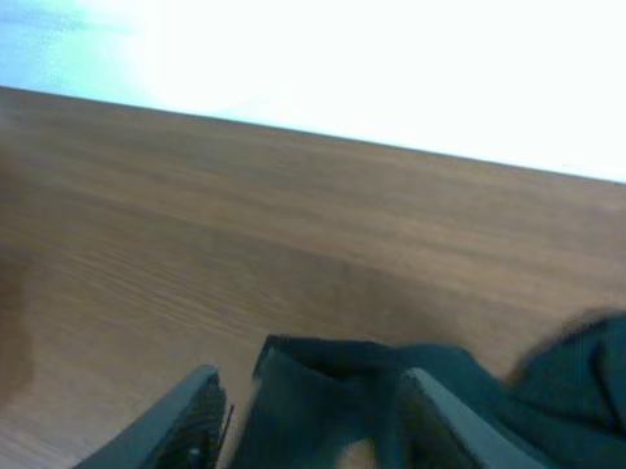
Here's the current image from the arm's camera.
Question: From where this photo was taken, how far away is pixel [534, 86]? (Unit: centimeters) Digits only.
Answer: 34.4

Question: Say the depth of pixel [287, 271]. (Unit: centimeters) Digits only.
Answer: 40.4

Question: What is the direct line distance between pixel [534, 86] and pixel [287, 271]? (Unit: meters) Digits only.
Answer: 0.264

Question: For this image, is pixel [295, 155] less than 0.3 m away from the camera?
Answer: No.

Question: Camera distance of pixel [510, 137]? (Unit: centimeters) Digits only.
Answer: 39.6

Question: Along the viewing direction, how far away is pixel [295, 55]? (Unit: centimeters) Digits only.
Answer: 40.9

